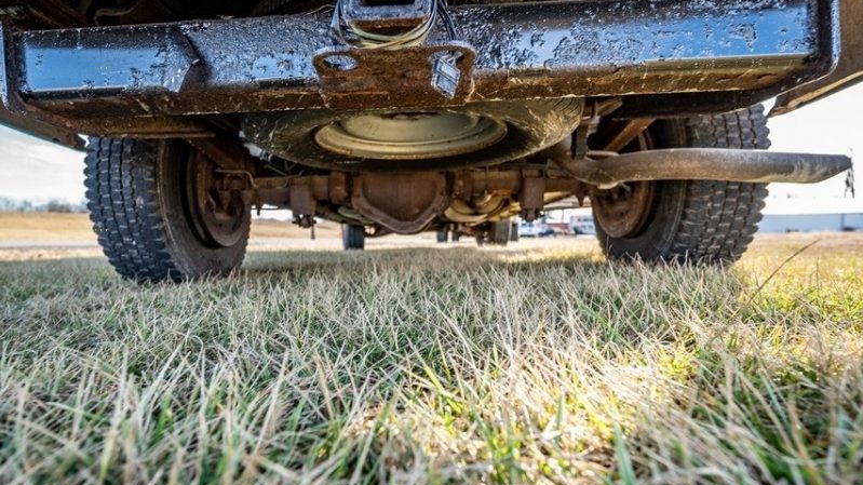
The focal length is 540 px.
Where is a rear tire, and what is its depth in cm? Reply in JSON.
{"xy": [687, 202], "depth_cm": 123.0}
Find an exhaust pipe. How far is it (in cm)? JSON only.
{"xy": [700, 165], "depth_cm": 101.7}
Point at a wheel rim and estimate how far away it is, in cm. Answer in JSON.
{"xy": [409, 134], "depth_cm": 124.2}
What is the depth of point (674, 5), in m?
0.729
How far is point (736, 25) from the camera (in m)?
0.724
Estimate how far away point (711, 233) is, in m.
1.231
